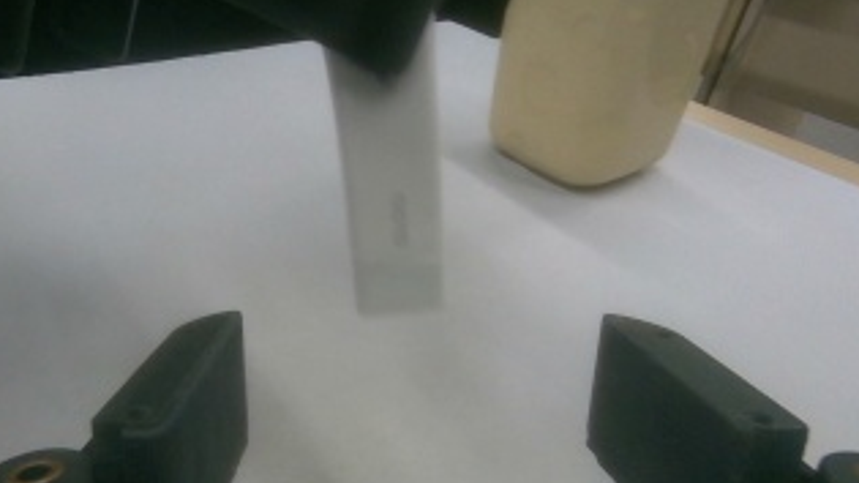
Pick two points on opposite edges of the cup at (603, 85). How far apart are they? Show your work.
Real span ≈ 10.1 cm
Edges: (494, 85), (696, 85)
Span in the image = 696 - 494 = 202 px
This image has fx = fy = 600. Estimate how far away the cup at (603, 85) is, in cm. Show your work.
Depth = focal length × real span / span in the image = 600 × 10.1 / 202 = 30.0 cm
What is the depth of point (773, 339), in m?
0.232
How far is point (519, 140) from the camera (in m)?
0.323
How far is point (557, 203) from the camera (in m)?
0.306
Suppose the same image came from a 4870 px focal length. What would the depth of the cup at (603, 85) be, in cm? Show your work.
Depth = focal length × real span / span in the image = 4870 × 10.1 / 202 = 243.5 cm
